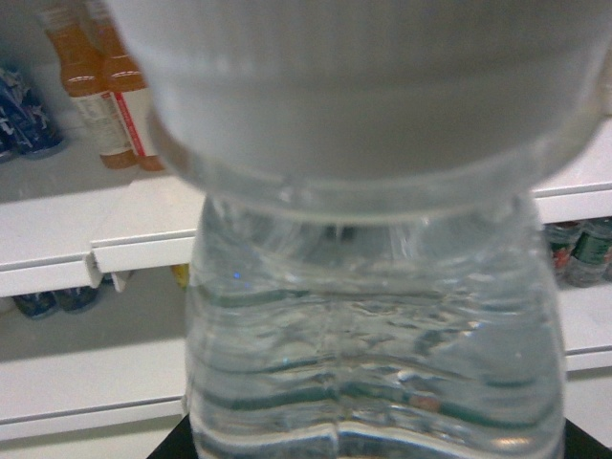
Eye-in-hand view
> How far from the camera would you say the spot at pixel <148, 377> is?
62.3cm.
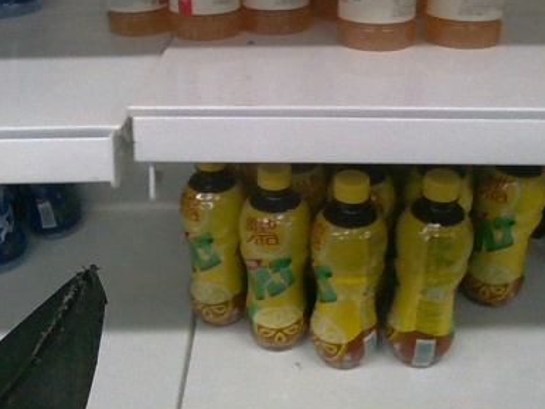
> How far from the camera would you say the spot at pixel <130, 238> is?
76.4cm.
